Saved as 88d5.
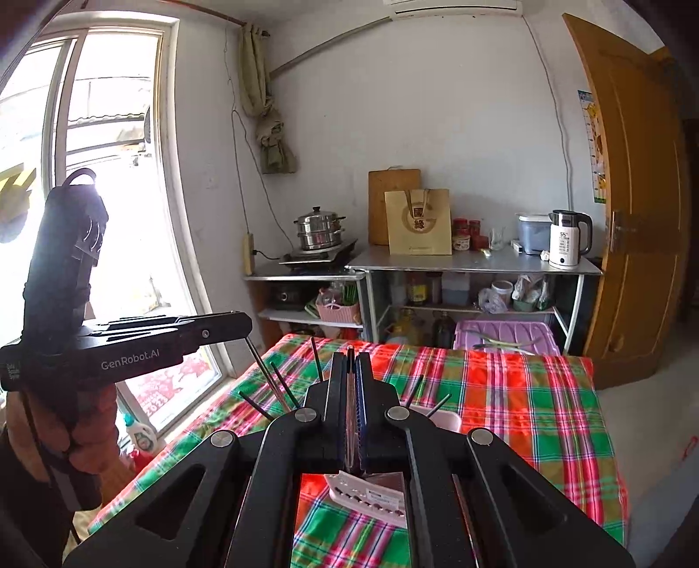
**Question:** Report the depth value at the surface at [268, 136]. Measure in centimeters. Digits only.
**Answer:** 142.6

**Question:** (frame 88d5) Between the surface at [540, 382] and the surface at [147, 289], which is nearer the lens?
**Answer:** surface at [540, 382]

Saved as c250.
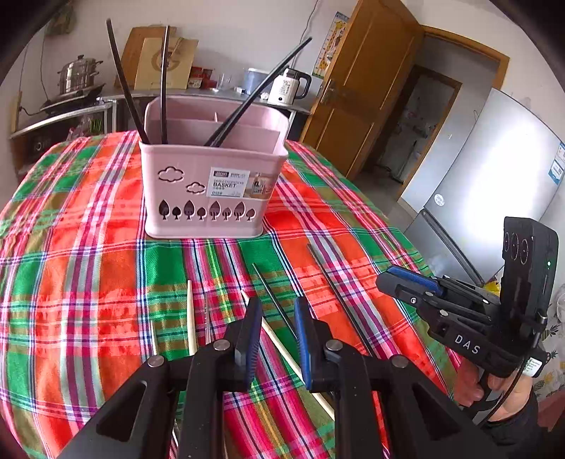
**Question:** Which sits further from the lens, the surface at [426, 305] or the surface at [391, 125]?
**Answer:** surface at [391, 125]

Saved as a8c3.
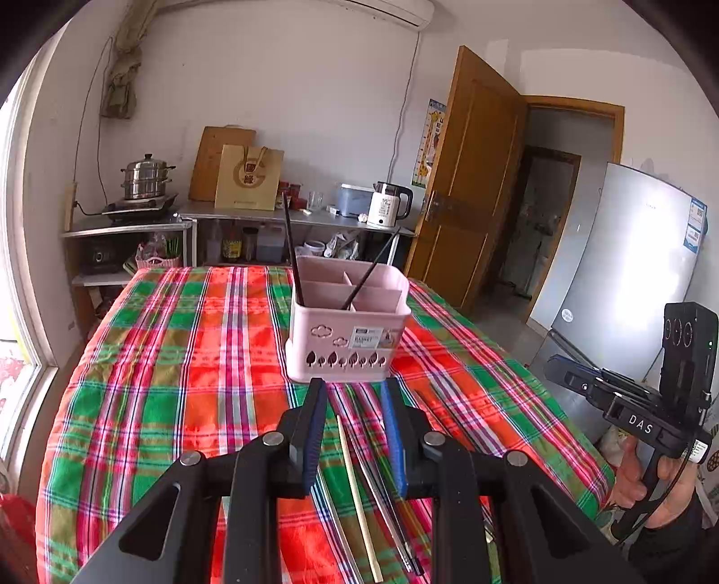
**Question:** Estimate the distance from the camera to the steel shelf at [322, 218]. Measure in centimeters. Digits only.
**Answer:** 131.6

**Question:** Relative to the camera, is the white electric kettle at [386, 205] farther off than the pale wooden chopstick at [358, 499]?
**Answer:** yes

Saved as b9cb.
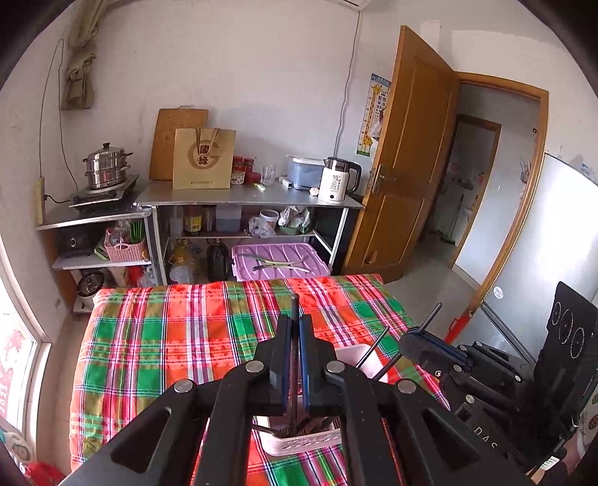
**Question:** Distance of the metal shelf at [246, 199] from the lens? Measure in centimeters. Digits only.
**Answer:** 103.7

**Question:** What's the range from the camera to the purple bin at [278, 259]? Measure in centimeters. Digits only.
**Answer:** 136.3

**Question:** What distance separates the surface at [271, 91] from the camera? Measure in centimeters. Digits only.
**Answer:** 111.8

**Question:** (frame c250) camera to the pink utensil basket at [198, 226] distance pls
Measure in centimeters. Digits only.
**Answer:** 23.1

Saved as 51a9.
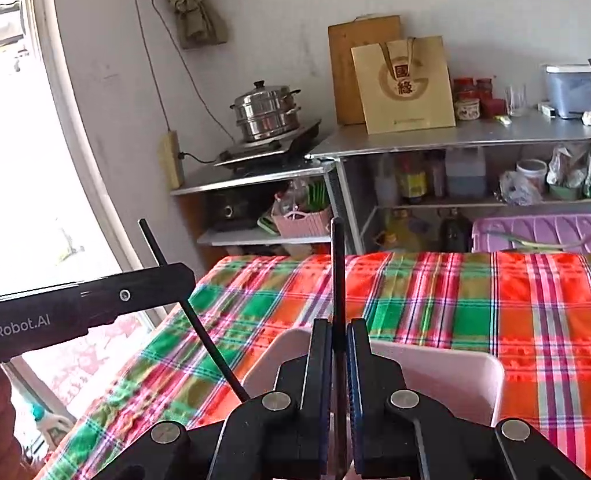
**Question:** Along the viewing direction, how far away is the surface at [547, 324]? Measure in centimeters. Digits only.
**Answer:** 31.4

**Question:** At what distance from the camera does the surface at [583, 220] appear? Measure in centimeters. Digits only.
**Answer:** 99.8

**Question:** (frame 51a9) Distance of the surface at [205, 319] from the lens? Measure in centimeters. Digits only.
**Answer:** 51.8

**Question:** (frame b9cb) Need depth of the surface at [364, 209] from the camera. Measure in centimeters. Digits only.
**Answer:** 130.5

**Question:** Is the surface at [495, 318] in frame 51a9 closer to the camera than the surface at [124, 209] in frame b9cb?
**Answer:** yes

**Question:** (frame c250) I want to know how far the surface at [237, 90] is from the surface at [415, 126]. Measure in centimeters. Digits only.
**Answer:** 329.7

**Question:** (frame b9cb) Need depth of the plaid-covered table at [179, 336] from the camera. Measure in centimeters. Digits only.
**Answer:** 38.2

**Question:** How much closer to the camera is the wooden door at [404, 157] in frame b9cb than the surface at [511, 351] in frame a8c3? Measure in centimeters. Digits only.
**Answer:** 84.7

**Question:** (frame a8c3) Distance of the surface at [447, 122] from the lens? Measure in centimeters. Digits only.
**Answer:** 114.2

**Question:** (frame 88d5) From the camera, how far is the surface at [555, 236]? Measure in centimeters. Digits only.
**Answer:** 84.9

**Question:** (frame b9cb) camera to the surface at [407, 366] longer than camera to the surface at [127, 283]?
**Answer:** no

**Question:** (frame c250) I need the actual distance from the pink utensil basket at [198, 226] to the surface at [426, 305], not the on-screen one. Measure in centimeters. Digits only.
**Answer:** 23.4

